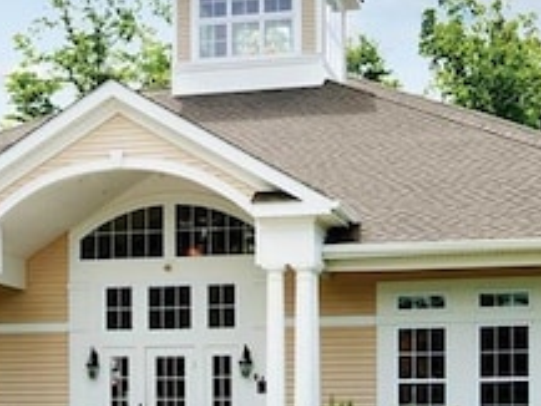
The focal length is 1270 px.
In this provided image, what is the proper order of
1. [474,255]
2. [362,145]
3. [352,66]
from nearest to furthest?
[474,255] → [362,145] → [352,66]

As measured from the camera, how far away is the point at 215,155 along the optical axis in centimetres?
1587

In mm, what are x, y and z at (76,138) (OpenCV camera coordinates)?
(-2502, -831, 16342)

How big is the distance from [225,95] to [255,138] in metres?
2.24

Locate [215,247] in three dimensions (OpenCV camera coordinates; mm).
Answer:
(-774, 634, 17881)

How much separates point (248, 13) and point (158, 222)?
5537mm

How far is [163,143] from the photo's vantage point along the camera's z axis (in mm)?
16163

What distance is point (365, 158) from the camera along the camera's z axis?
18989mm

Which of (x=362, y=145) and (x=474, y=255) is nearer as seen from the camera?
(x=474, y=255)

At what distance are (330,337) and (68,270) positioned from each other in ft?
12.9

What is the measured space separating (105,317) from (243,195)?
3510mm

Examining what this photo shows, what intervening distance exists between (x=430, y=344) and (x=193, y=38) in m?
7.86

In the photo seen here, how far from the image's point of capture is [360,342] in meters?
17.2

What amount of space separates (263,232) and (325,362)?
2512 millimetres

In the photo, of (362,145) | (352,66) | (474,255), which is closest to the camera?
(474,255)

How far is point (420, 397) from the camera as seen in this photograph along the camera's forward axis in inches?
669

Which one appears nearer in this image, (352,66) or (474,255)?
(474,255)

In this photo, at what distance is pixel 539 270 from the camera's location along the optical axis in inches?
659

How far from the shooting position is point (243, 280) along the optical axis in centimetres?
1764

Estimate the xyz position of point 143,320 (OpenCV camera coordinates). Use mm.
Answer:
(-1804, 1661, 17928)

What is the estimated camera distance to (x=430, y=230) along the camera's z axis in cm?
1614

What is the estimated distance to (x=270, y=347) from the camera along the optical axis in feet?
50.8
